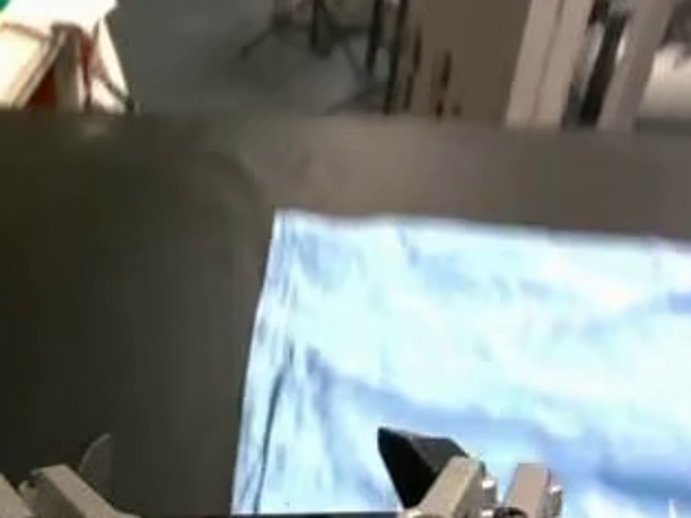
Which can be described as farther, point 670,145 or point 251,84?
point 251,84

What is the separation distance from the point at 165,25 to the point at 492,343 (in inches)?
142.04

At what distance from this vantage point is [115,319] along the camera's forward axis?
0.391 meters

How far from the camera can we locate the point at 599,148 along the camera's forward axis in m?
0.663

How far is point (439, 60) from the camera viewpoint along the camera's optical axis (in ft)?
5.951

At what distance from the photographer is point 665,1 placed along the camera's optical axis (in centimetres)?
156.5

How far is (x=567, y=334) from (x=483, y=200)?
0.512 ft

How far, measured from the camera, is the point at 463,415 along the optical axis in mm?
363

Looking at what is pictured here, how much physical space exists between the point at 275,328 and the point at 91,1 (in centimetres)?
80.0

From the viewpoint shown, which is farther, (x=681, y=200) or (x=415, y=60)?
(x=415, y=60)

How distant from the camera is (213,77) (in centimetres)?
305.6

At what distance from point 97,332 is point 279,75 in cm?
290.6

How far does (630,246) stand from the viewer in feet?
1.712

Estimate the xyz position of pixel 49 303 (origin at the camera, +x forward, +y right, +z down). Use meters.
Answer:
(0.394, -0.171, 0.026)

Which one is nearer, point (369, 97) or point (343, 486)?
point (343, 486)

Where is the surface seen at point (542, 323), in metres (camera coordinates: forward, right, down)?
(0.438, 0.110, 0.037)

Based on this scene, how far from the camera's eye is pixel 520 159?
0.630 m

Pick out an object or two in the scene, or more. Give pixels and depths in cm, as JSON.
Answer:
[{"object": "T-shirt", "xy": [573, 365], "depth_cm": 40.8}]
